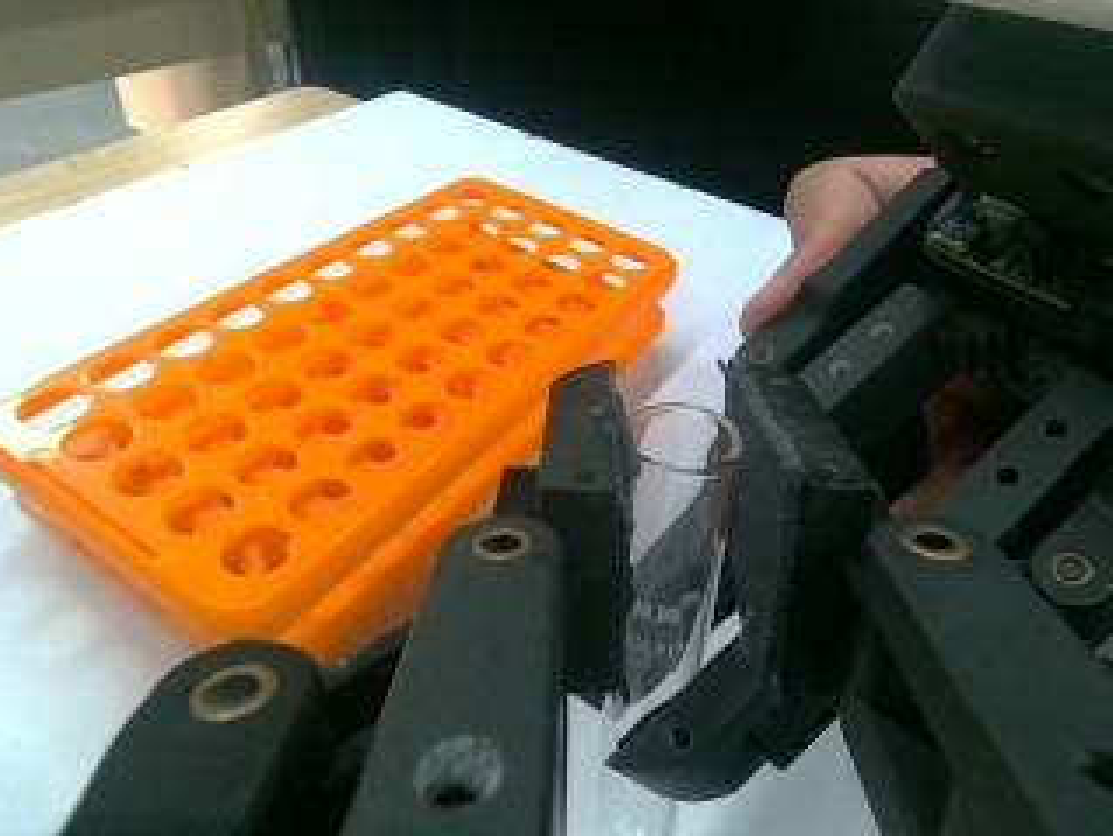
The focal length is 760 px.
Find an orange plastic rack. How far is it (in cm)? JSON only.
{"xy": [257, 456], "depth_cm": 22.4}
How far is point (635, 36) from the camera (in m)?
1.14
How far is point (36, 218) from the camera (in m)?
0.40
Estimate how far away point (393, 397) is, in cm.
25.5
